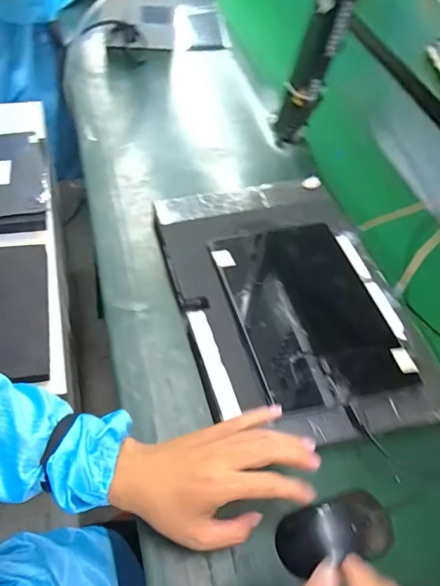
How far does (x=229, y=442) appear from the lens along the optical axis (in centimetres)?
34.8

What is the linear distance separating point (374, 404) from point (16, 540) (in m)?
0.48

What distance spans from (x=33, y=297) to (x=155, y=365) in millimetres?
276

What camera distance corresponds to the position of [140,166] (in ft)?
2.26

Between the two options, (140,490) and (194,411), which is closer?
(140,490)

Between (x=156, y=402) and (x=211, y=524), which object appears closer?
(x=211, y=524)

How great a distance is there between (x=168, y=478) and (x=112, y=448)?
0.06 metres

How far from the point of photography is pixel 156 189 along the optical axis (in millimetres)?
662

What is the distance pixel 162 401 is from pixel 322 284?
0.27 metres

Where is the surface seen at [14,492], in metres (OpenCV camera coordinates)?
(-0.186, 0.181, 0.317)

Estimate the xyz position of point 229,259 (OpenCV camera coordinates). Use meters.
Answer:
(0.006, -0.037, 0.536)

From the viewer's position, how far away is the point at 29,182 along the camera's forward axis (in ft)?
2.49

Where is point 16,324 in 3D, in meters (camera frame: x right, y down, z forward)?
(-0.322, 0.052, 0.587)

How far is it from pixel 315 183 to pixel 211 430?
1.448 ft

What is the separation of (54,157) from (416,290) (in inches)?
41.08

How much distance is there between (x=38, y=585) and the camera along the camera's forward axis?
40.4 cm

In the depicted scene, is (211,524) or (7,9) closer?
(211,524)

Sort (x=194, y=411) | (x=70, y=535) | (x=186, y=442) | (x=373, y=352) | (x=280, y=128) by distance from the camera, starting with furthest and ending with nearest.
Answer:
(x=280, y=128) → (x=373, y=352) → (x=70, y=535) → (x=194, y=411) → (x=186, y=442)

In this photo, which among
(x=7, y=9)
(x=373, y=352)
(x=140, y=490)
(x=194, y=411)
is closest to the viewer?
(x=140, y=490)

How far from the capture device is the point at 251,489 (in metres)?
0.32

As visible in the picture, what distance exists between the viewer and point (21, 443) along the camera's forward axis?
0.32 metres

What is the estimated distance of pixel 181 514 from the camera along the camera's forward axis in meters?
0.31

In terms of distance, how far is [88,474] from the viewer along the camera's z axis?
31.3cm
